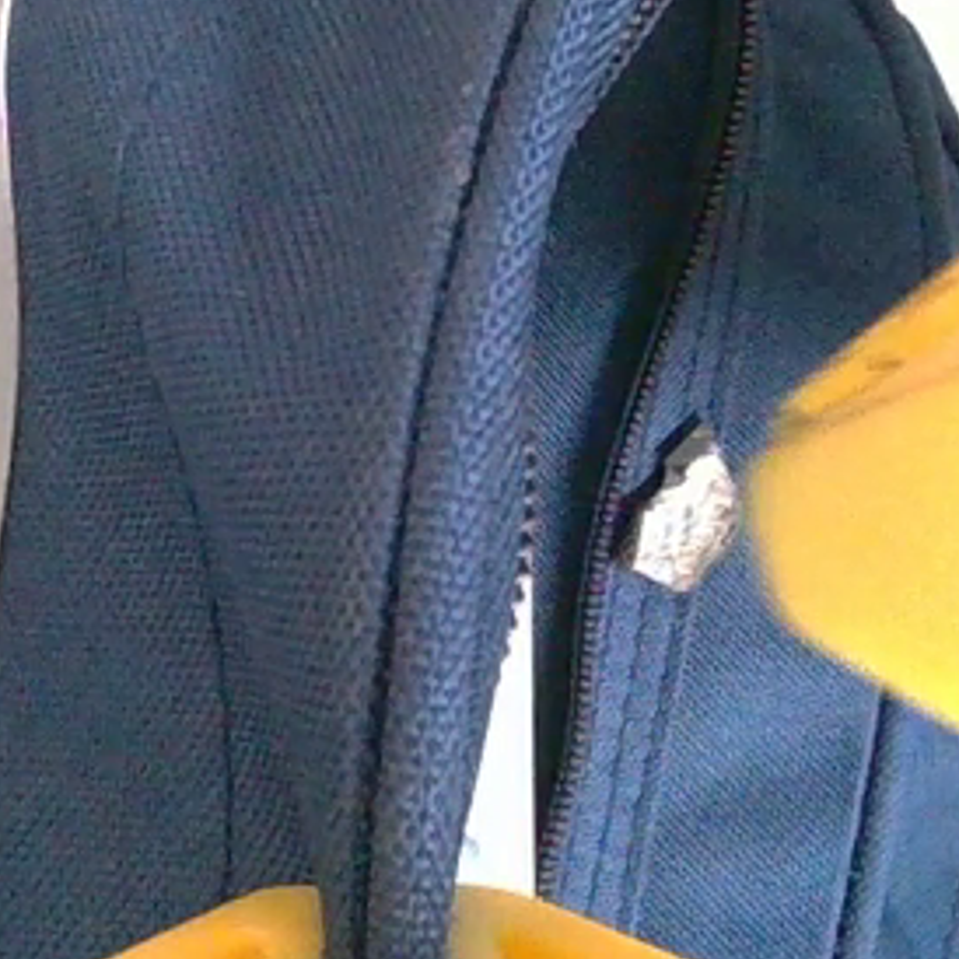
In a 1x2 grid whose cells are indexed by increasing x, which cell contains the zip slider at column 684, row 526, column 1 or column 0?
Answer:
column 1
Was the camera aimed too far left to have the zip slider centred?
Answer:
yes
